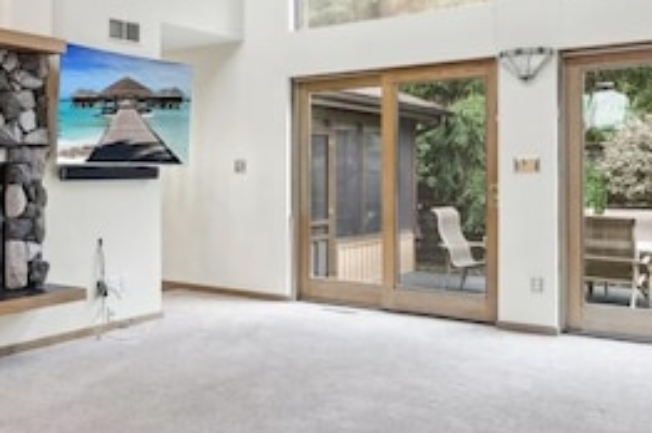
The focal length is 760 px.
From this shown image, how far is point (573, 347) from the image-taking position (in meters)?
5.80

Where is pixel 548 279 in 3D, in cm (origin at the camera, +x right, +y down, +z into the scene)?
(157, 45, 620)

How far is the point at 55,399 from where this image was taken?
153 inches

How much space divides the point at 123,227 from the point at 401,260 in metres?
2.46

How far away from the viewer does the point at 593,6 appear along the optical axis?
595 cm

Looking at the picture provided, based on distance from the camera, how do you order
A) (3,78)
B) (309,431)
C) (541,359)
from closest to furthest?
(309,431)
(3,78)
(541,359)

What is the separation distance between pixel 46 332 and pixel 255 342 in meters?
1.48

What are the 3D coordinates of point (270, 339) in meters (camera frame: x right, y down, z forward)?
(-0.43, 0.88, 5.57)

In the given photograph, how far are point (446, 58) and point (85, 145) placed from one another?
9.92ft

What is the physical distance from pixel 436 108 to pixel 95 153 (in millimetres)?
2902

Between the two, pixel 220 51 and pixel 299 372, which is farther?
pixel 220 51

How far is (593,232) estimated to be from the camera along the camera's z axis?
6187 mm

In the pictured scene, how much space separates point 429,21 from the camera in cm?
648

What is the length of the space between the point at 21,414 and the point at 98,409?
0.39 m

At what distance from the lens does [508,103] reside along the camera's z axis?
625 cm

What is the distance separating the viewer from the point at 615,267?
20.2 ft

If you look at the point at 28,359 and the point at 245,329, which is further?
the point at 245,329

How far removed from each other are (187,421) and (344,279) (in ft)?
11.8

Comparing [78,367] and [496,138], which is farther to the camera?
[496,138]

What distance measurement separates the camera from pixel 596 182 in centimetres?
614

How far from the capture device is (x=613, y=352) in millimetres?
5711

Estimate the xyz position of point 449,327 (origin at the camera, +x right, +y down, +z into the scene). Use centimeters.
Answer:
(88, 84, 630)

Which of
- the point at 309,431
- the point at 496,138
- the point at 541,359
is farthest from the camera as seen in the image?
the point at 496,138
